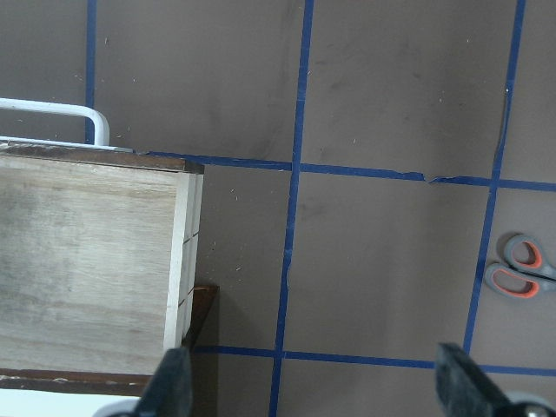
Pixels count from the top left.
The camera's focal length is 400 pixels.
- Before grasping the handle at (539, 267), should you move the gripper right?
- yes
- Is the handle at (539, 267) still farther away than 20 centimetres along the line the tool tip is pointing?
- yes
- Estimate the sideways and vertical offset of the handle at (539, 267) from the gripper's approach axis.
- 30.2 centimetres to the right / 4.6 centimetres down
